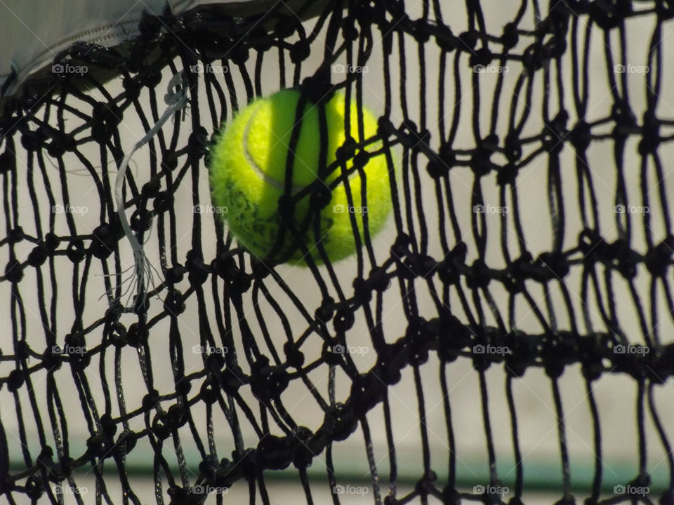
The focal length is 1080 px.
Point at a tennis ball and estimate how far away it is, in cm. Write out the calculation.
Pixel: (266, 176)
Opposite edges: (213, 146), (390, 211)
Size in the image = √((390 - 213)² + (211 - 146)²) = 189 px
Real size ≈ 6.7 cm
Distance = focal length · real size / size in the image = 1080 · 6.7 / 189 = 38.3 cm
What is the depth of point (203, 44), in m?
0.397
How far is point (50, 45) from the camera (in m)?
0.431
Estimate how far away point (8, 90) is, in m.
0.450
